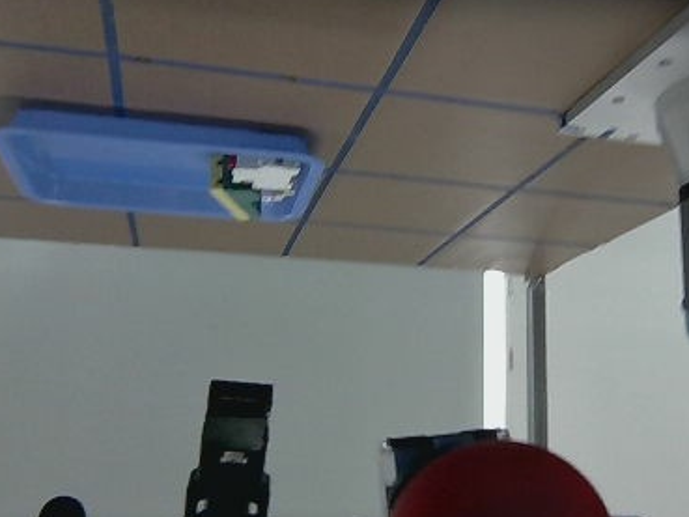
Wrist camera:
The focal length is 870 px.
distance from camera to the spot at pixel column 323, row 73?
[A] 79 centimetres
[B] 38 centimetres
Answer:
[A] 79 centimetres
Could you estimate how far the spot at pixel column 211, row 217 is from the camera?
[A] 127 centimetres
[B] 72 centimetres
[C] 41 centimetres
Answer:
[A] 127 centimetres
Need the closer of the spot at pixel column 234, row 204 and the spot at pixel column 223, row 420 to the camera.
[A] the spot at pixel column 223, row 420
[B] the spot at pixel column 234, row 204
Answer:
[A] the spot at pixel column 223, row 420
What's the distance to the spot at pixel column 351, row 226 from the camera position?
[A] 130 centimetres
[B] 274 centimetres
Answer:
[A] 130 centimetres
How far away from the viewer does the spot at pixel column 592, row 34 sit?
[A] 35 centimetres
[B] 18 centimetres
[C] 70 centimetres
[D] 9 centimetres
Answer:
[C] 70 centimetres
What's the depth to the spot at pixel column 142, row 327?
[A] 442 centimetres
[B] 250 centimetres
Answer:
[B] 250 centimetres
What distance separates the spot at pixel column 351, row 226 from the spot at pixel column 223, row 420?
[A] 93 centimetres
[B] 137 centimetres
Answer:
[A] 93 centimetres
